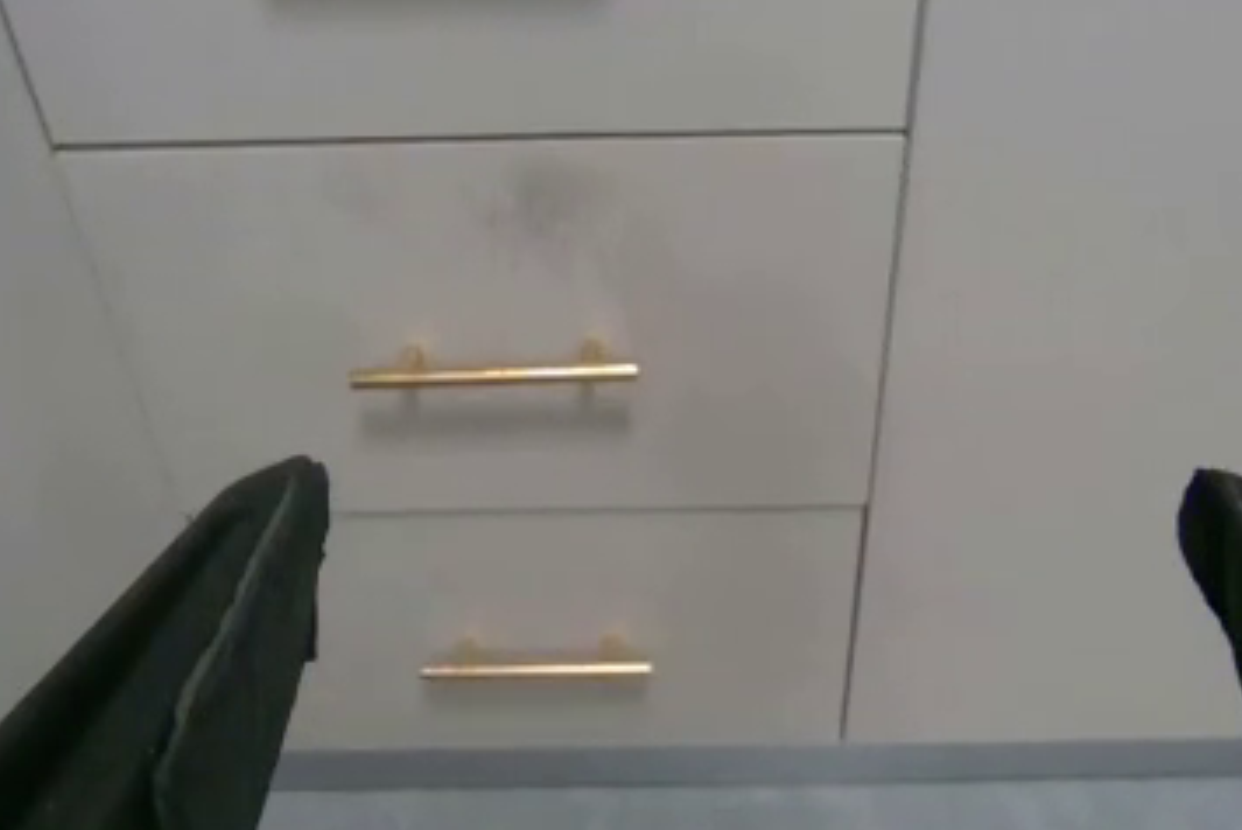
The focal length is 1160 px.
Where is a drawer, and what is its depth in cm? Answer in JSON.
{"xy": [694, 15], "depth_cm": 49.9}
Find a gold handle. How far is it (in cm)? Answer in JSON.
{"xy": [414, 372], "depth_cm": 59.2}
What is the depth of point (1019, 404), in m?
0.630
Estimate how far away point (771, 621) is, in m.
0.731
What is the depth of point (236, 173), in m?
0.538
